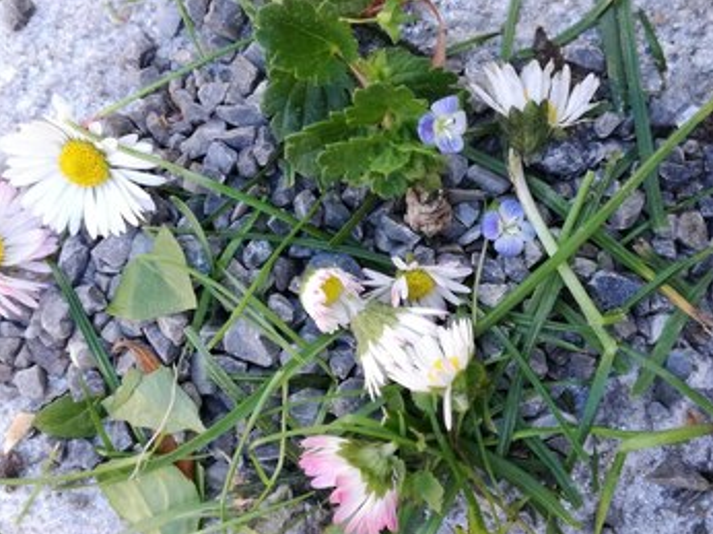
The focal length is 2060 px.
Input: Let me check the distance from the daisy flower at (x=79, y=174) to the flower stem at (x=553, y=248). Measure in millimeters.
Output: 71 millimeters.
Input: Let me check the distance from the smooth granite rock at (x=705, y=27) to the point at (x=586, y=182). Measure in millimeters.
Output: 35 millimeters.
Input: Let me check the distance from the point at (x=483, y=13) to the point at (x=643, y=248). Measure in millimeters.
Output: 45 millimeters.
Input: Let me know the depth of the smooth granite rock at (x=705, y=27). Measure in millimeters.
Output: 311 millimeters.
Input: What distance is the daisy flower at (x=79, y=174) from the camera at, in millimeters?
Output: 306 millimeters.
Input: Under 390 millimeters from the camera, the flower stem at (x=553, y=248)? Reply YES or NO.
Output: YES.
